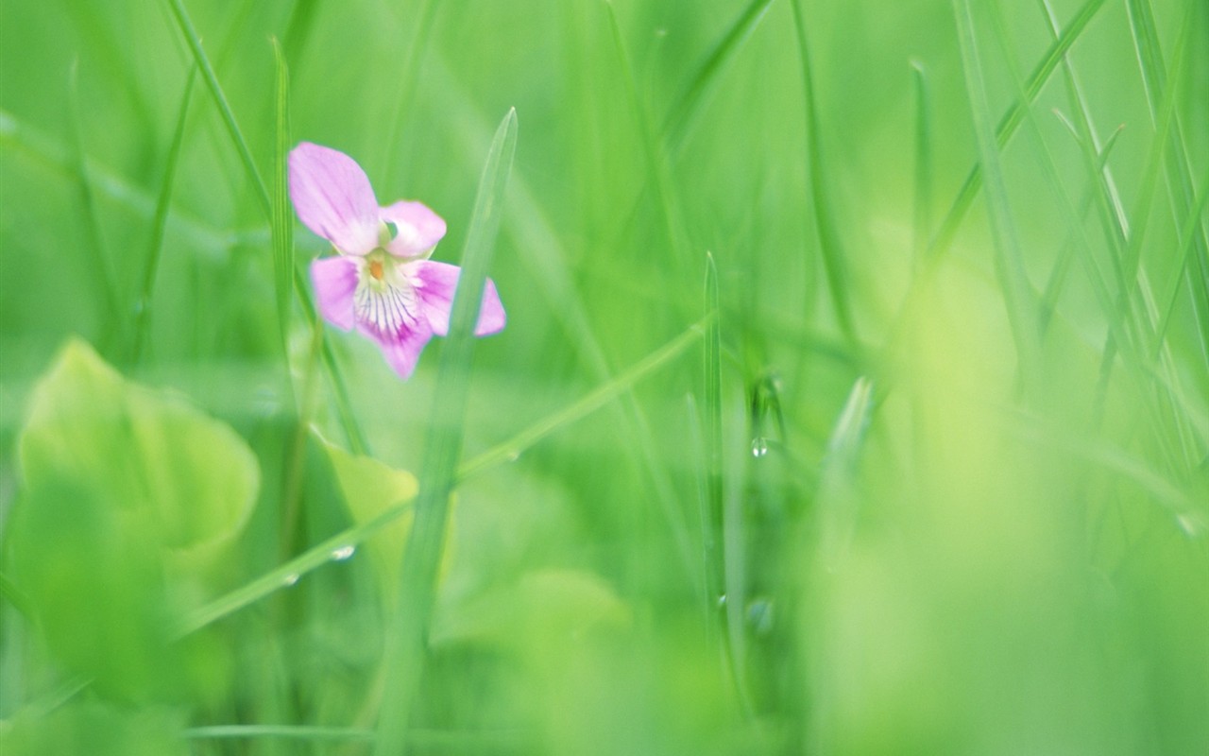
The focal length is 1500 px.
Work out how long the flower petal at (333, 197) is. Approx. 1.1 centimeters
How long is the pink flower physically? Approx. 2.1 centimeters
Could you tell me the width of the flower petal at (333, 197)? Approx. 0.7 centimeters
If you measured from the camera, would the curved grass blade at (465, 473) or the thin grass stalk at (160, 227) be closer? The curved grass blade
